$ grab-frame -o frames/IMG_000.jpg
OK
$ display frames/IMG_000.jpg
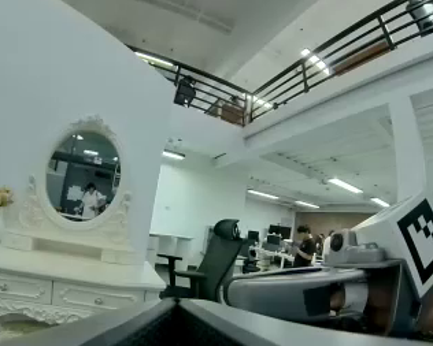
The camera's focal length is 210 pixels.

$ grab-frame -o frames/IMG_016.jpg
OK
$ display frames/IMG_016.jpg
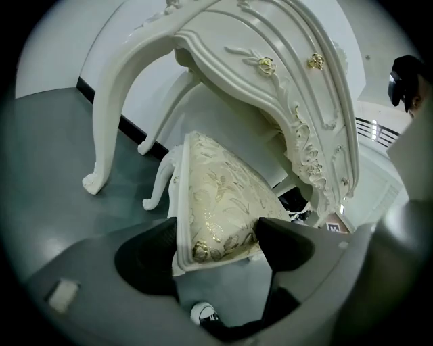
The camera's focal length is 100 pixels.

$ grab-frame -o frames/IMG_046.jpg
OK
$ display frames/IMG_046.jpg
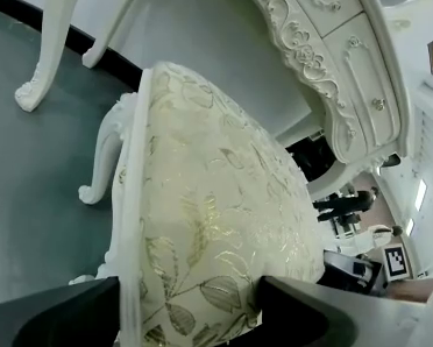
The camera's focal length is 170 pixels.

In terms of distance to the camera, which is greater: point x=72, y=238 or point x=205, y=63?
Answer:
Point x=205, y=63.
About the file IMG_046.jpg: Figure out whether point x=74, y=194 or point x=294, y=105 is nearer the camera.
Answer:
Point x=74, y=194.
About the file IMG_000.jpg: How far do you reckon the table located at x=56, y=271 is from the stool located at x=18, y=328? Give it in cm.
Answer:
38.5 cm.
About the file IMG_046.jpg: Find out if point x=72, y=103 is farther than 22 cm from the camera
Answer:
Yes.
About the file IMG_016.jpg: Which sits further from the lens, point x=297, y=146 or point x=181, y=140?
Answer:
Point x=181, y=140.
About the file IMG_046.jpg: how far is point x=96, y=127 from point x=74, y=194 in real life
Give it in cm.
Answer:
26.6 cm.
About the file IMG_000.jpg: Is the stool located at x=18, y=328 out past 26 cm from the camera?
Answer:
Yes.
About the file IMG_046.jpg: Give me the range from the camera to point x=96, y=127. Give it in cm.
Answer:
51.5 cm.
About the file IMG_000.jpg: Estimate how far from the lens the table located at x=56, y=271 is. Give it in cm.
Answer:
61.4 cm.
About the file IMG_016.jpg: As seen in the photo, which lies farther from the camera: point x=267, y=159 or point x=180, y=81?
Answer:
Point x=267, y=159.
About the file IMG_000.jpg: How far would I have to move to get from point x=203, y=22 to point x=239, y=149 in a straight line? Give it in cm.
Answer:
301.8 cm.
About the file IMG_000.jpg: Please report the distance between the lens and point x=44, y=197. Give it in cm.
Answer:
88.9 cm.
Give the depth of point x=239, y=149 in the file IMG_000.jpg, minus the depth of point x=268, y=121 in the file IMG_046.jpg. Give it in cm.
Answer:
272.1 cm.
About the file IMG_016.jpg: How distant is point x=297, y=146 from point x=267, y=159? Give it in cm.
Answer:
50.5 cm.
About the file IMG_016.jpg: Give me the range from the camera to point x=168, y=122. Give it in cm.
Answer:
52.5 cm.
